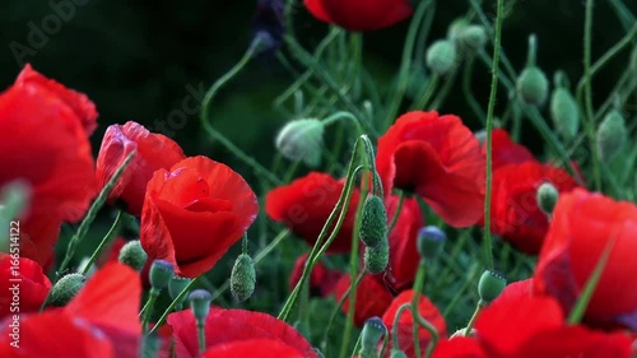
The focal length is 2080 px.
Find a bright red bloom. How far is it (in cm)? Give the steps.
Position in the image: (233, 331)
Endpoints: (168, 324), (311, 345)
Size in pixels = √((311 - 168)² + (345 - 324)²) = 145 px
Actual size ≈ 5.5 cm
Depth = focal length · actual size / size in pixels = 2080 · 5.5 / 145 = 78.9 cm
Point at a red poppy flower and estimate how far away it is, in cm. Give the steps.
Position in the image: (195, 214)
Endpoints: (149, 260), (235, 172)
Size in pixels = √((235 - 149)² + (260 - 172)²) = 123 px
Actual size ≈ 5.1 cm
Depth = focal length · actual size / size in pixels = 2080 · 5.1 / 123 = 86.2 cm
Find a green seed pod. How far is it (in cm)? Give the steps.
Position in the image: (373, 222)
Endpoints: (372, 246), (375, 195)
Size in pixels = √((375 - 372)² + (246 - 195)²) = 51 px
Actual size ≈ 2.2 cm
Depth = focal length · actual size / size in pixels = 2080 · 2.2 / 51 = 89.7 cm
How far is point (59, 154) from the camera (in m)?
0.71
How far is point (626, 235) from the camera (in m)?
0.70
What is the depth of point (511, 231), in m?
1.14
